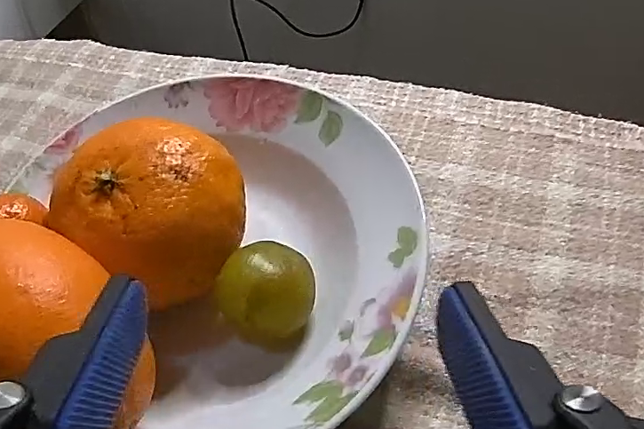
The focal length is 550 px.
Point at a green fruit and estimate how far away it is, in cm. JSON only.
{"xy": [266, 290], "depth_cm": 17.3}
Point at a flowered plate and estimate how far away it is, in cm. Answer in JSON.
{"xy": [329, 186], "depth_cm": 21.5}
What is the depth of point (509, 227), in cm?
20.9
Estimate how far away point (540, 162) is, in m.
0.229
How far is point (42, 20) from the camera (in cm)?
63.5
